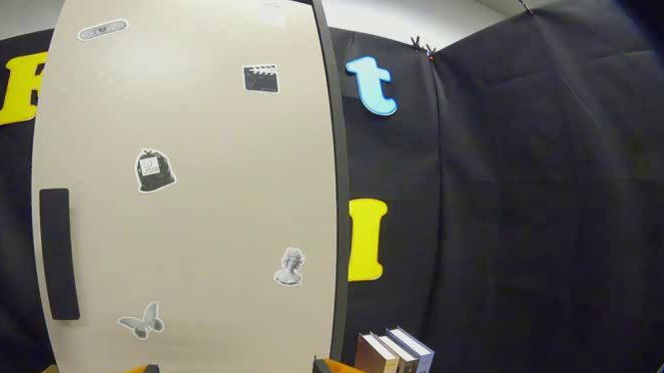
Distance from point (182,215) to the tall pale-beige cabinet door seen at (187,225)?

13 mm

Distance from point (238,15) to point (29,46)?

974 mm

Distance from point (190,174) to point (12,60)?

1059 mm

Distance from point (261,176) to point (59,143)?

219 mm

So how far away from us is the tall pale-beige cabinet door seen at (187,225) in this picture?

293 mm

